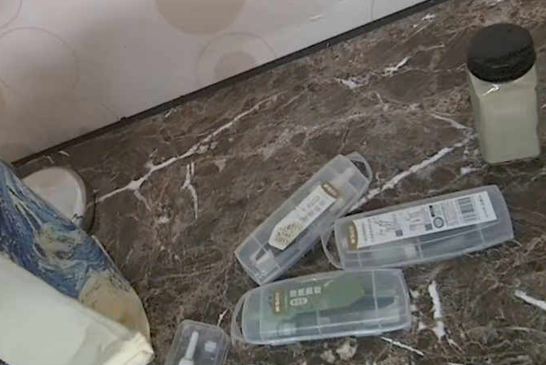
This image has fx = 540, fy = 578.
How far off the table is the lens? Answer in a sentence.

It's 40.3 cm up.

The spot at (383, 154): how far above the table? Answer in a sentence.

Its height is 0.0 cm.

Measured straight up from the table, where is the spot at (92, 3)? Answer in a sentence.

Its height is 13.4 cm.

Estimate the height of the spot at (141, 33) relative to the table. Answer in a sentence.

It's 7.7 cm up.

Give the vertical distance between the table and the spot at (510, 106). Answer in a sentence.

It's 6.6 cm up.

